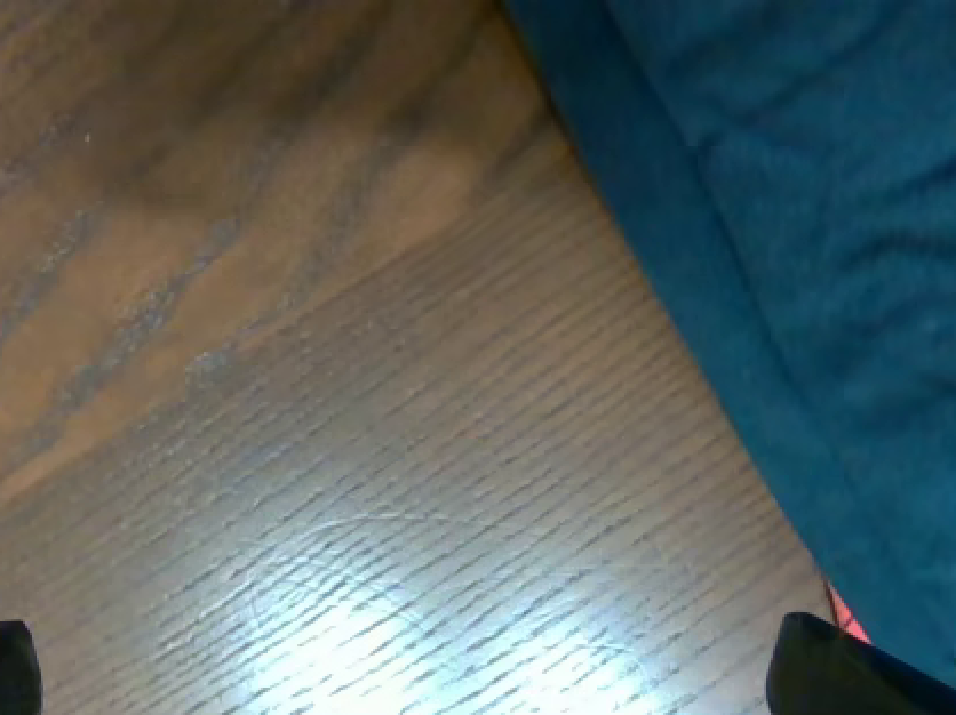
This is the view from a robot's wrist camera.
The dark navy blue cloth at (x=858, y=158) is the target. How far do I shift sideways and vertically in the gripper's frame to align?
Right: 100 millimeters / up: 54 millimeters.
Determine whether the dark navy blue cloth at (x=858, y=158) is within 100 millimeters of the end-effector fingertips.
Nope.
